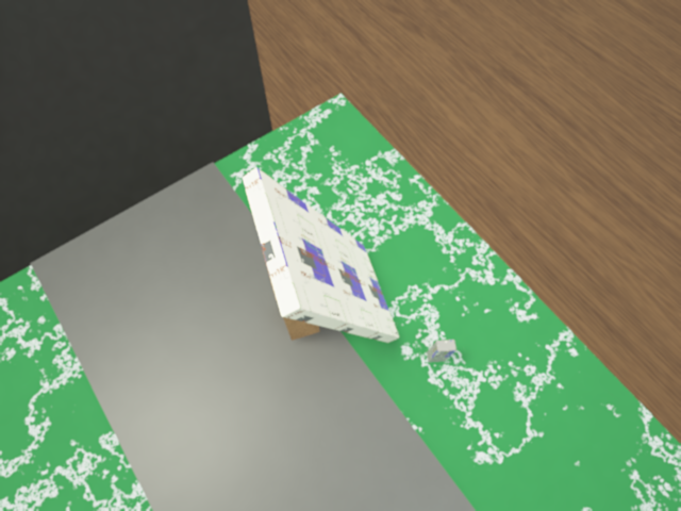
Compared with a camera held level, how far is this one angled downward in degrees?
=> about 65°
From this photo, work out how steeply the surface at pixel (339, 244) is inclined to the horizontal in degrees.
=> about 64°
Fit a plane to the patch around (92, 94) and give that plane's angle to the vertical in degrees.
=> about 0°
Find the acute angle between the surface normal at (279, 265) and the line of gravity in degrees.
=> about 25°
